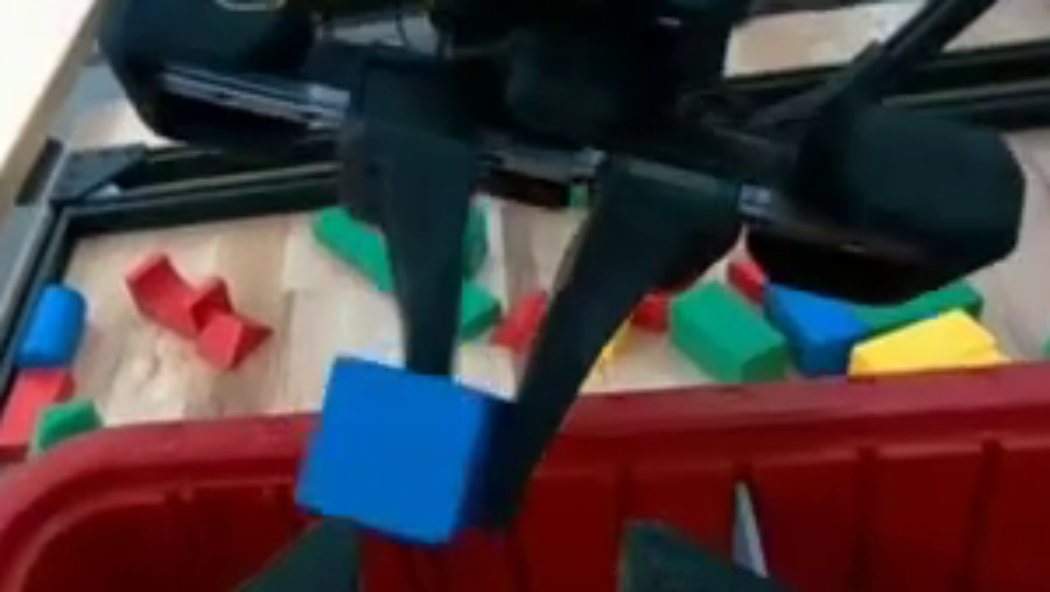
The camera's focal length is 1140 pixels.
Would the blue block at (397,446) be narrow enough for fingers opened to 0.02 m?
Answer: no
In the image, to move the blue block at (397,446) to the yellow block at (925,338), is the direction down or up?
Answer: up
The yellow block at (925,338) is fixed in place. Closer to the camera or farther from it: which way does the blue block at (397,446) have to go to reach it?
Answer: farther
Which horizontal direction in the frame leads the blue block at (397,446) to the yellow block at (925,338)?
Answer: right
